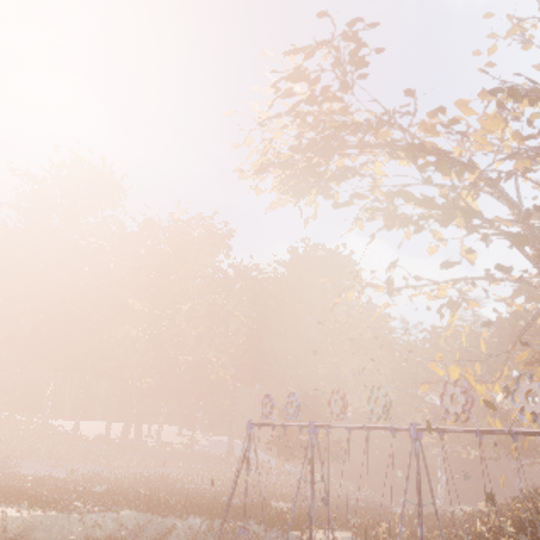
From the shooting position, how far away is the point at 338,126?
2580 cm

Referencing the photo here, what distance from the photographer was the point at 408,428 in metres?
18.0

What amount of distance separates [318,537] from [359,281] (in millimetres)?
14076

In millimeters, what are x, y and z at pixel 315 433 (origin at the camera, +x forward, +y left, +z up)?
(22904, -1607, -6072)

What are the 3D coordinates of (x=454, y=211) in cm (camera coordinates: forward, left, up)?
(2309, -750, 262)

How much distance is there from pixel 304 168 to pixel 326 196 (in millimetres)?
4089

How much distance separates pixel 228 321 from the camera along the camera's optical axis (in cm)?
7828

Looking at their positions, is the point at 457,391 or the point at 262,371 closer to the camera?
the point at 457,391

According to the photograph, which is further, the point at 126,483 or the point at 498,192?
the point at 126,483

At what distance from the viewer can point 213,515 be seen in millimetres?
34460

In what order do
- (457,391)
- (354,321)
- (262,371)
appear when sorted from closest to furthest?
(457,391) < (262,371) < (354,321)

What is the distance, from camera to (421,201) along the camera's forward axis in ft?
78.7

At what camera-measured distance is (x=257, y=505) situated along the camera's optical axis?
41.4m

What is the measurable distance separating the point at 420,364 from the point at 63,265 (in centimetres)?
4975

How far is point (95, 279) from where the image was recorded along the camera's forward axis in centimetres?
7428

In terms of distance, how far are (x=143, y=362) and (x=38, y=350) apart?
1621 centimetres

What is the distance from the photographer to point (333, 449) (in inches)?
2125

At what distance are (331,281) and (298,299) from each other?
16.8 feet

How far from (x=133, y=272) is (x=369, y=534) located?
5406cm

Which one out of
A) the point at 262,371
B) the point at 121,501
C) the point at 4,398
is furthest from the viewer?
the point at 4,398

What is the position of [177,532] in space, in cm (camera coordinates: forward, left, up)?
(3186, 517, -1361)

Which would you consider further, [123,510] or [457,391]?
[123,510]

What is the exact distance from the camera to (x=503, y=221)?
77.7ft
